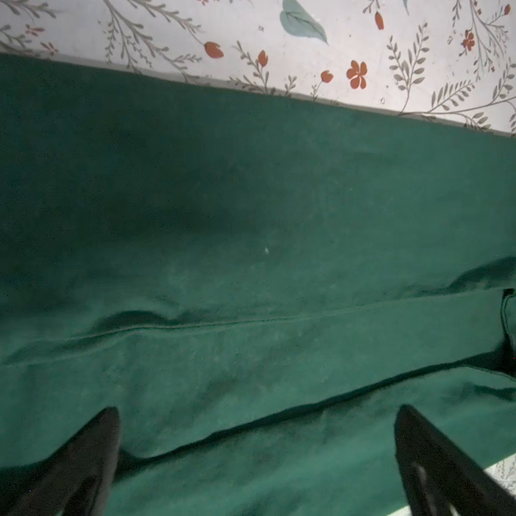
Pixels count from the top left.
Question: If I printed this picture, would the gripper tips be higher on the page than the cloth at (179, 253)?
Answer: no

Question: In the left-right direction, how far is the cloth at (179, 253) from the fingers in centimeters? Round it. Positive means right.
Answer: -4

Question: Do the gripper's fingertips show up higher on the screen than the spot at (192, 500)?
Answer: yes

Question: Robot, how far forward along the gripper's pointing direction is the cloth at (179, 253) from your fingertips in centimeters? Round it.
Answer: 7

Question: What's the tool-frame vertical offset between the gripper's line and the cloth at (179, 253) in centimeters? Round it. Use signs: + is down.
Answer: -2

